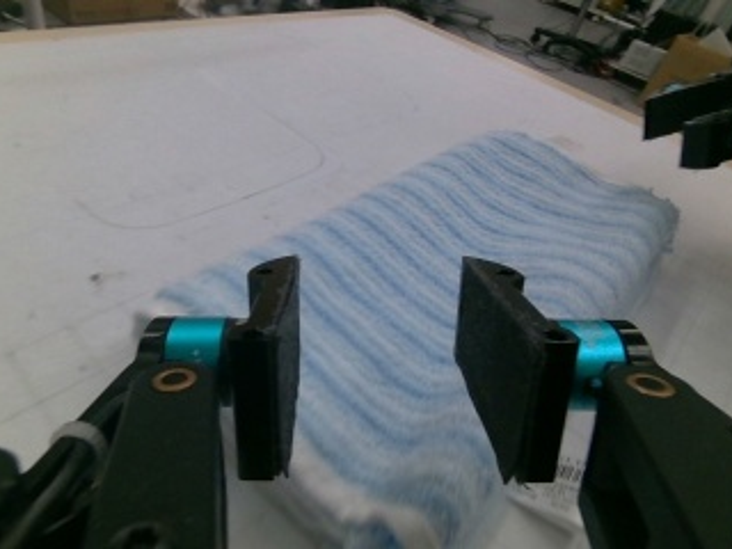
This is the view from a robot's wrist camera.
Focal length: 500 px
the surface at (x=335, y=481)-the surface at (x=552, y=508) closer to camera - the surface at (x=335, y=481)
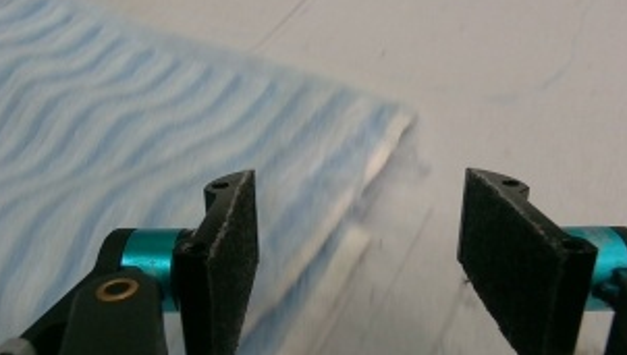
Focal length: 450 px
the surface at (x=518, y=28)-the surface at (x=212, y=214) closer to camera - the surface at (x=212, y=214)
